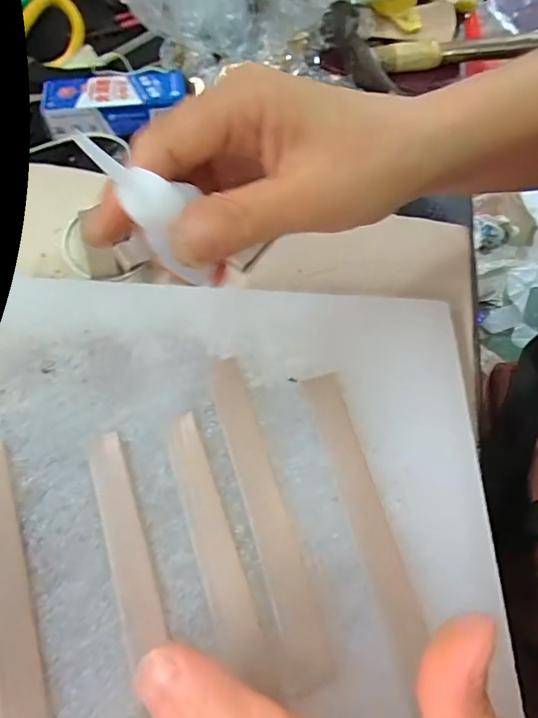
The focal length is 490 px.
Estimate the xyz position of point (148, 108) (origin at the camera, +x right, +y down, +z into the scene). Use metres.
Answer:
(-0.087, -0.182, 0.354)

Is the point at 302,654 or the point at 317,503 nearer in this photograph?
the point at 302,654

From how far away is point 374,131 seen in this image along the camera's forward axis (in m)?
0.174

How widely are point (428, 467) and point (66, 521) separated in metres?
0.152

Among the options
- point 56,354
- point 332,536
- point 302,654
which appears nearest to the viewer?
point 302,654

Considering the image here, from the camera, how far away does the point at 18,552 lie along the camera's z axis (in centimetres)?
18.9

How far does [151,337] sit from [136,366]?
1.7cm

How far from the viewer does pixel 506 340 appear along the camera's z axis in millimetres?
1202

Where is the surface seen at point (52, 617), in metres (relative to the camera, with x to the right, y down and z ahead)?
(-0.080, 0.095, 0.179)

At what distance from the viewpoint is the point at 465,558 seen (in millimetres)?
194

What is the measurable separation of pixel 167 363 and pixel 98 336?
3.8 cm

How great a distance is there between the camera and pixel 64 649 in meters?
0.174

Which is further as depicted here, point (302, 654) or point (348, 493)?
point (348, 493)

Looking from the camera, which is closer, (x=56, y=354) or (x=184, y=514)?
(x=184, y=514)

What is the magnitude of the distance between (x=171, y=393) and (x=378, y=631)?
129 mm

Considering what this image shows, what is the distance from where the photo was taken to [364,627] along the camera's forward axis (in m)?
0.181

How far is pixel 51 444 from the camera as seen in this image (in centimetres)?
21.1

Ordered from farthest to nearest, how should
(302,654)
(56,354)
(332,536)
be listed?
1. (56,354)
2. (332,536)
3. (302,654)

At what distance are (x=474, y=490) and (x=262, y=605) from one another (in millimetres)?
99

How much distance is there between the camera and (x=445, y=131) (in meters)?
0.188

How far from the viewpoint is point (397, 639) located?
17.8cm

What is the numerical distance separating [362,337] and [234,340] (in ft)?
0.212

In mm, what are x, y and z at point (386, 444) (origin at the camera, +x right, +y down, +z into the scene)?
(52, 38, 216)
